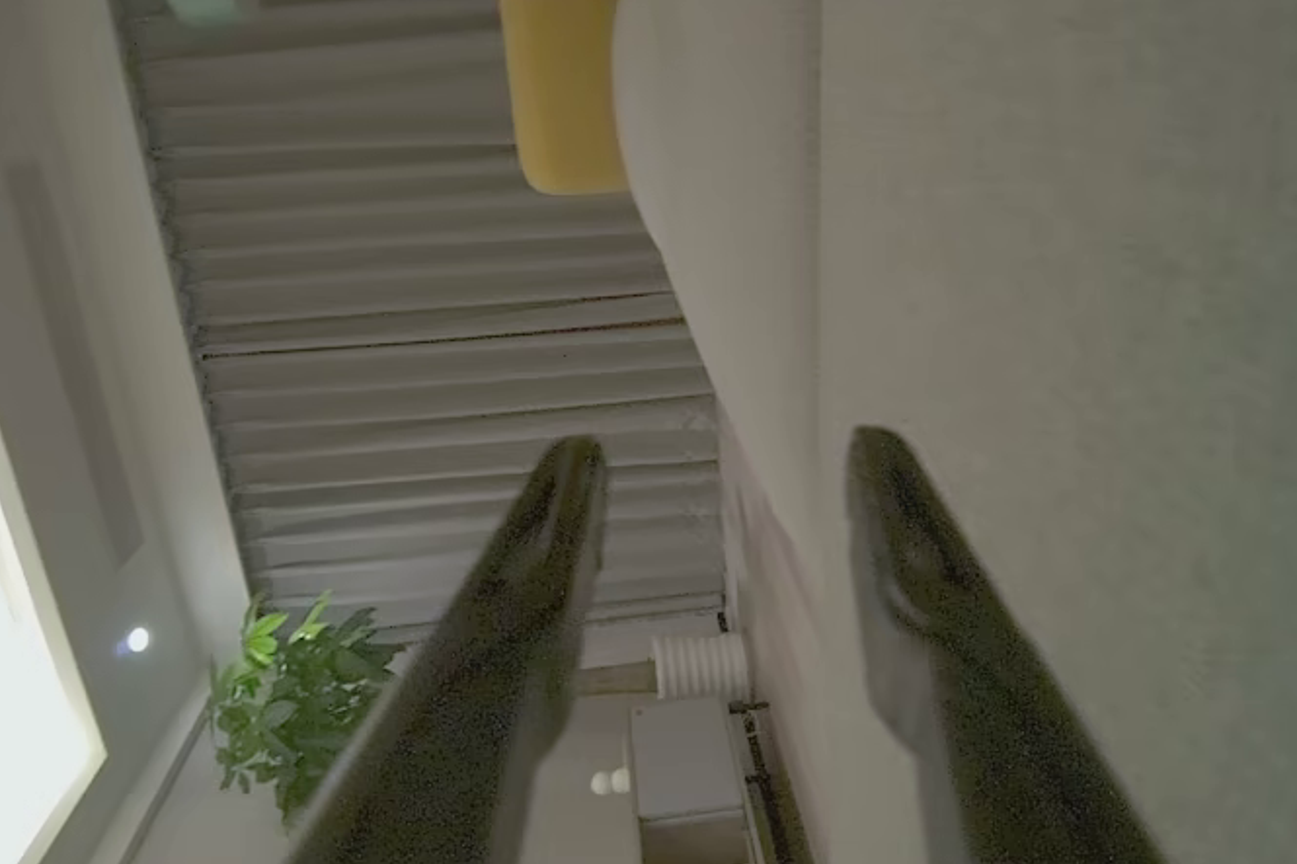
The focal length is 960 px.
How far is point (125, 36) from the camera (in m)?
3.36
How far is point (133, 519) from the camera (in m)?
3.74
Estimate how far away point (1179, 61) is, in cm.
15.2
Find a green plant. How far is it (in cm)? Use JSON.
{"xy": [291, 708], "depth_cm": 321.9}
